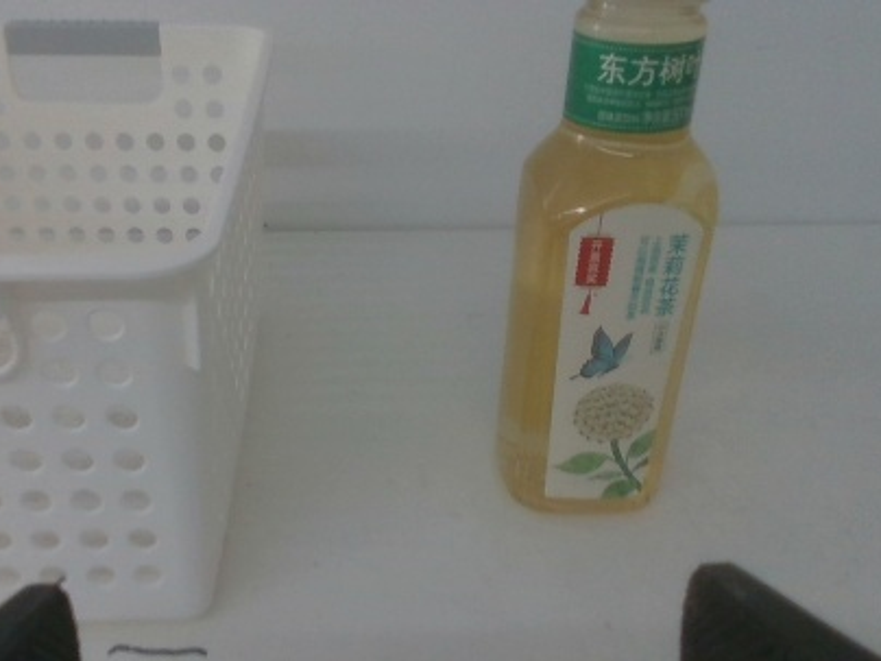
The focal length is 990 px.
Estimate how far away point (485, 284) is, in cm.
55.8
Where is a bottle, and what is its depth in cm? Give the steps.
Pixel: (618, 188)
Edges: (516, 246), (705, 263)
Size in the image = √((705 - 516)² + (263 - 246)²) = 190 px
Actual size ≈ 5.9 cm
Depth = focal length · actual size / size in the image = 990 · 5.9 / 190 = 30.7 cm
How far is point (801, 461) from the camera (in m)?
0.41
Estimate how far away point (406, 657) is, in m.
0.32
